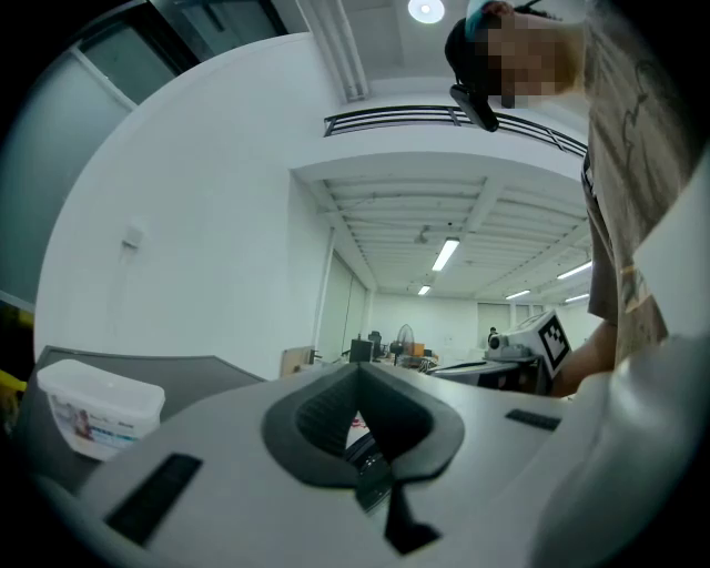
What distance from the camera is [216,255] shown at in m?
0.85

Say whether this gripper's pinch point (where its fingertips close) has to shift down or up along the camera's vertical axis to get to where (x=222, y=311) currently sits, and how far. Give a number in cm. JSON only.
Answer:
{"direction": "down", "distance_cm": 12.6}

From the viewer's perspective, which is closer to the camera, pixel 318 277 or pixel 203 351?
pixel 203 351

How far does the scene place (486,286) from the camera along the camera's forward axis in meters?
4.23

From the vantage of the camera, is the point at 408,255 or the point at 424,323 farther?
the point at 424,323

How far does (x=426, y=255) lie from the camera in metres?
3.20

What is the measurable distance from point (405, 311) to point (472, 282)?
7.247ft

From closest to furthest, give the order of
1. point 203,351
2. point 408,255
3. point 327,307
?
1. point 203,351
2. point 327,307
3. point 408,255

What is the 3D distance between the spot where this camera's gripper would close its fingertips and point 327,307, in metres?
2.71

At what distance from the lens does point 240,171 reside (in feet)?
2.94

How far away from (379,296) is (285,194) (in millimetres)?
4591

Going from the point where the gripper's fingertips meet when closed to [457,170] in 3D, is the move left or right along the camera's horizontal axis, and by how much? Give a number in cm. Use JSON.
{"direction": "right", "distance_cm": 85.2}

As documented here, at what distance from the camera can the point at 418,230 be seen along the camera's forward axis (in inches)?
96.38

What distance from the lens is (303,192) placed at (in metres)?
1.64

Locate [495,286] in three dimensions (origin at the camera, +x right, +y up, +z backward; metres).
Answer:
(4.160, -0.112, -4.065)

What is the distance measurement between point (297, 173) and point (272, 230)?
2.150ft

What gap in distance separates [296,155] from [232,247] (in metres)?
1.18

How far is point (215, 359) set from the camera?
19.58 inches

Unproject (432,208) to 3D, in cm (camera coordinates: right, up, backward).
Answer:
(100.2, 95.8, -192.1)

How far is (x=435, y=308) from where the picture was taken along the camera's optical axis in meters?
5.15

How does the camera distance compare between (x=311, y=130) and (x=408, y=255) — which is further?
(x=408, y=255)

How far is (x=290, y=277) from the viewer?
5.120ft

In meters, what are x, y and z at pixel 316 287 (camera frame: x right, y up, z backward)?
(-0.464, -0.062, -2.087)

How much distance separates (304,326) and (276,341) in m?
0.46

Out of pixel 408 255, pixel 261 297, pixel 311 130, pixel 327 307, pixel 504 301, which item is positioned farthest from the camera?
pixel 504 301

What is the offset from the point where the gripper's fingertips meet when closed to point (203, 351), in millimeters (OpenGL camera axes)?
(-899, -353, -650)

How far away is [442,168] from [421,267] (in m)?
2.90
